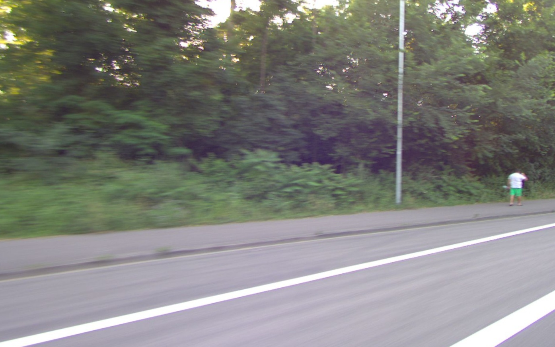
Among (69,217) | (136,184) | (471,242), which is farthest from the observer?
(136,184)

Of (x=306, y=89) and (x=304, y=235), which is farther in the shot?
(x=306, y=89)

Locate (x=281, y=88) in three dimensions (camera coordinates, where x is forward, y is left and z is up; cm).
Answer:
(1652, -17, 342)

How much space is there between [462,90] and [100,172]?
15339 millimetres

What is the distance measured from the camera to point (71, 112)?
17.7 meters

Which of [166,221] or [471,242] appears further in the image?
[166,221]

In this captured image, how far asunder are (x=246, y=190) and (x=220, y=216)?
2024 mm

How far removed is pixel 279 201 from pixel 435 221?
499cm

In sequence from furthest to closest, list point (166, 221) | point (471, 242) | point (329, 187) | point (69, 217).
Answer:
1. point (329, 187)
2. point (166, 221)
3. point (69, 217)
4. point (471, 242)

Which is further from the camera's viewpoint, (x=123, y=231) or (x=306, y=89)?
(x=306, y=89)

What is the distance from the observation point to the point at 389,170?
760 inches

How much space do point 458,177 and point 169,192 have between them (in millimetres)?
18406

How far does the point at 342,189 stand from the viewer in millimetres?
15097

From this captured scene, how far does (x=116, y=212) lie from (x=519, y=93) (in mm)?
17347

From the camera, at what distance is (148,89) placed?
13.9 meters

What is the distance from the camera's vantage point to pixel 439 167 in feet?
66.5

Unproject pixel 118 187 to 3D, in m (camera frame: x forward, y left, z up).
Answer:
(10.44, 4.11, -0.35)

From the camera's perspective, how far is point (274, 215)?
1223 cm

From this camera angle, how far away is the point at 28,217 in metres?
9.34

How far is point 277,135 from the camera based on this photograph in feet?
51.9

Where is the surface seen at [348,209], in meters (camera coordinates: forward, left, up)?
(14.07, -2.55, -1.24)

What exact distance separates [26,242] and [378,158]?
53.9 ft

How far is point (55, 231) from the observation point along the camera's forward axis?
908cm
